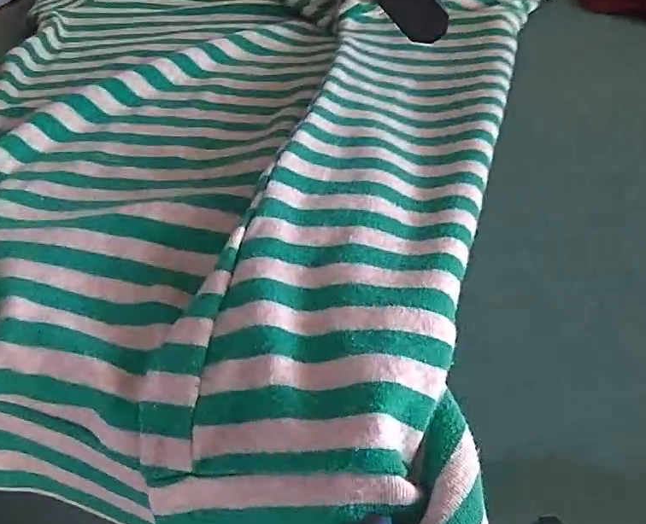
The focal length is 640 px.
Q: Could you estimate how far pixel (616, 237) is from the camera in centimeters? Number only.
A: 25.1
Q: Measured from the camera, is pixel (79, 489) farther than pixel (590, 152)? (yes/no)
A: no
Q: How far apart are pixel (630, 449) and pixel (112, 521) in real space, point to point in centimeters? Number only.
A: 16.1
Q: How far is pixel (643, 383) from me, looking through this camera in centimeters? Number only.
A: 19.3
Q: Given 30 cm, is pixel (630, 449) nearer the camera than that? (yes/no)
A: yes
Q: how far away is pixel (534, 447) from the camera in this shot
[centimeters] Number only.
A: 17.8
